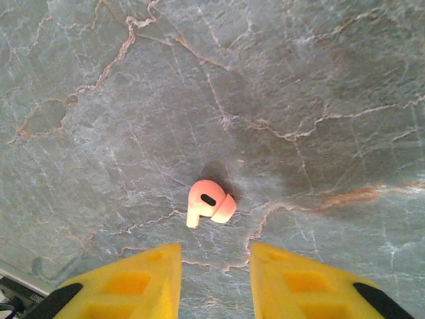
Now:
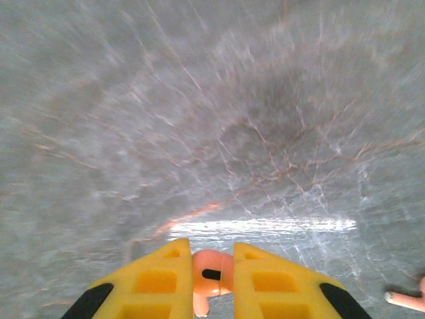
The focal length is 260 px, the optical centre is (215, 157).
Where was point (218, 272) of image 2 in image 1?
moved
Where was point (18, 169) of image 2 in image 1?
[95, 63]
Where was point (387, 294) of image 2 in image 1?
out of view
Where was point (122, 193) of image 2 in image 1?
[278, 125]
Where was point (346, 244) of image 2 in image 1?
out of view
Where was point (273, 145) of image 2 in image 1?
out of view
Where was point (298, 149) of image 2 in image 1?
out of view
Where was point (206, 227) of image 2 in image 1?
out of view
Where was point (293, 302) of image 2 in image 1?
on the gripper
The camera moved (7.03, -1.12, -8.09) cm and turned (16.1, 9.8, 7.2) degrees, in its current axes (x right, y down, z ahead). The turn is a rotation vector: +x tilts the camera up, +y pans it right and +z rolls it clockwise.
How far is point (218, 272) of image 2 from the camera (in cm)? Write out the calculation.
In image 1: it moved, so can't triangulate
Depth: about 9.0 cm
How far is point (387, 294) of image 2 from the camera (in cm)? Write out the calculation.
In image 1: out of view, so can't triangulate
Depth: about 14.9 cm
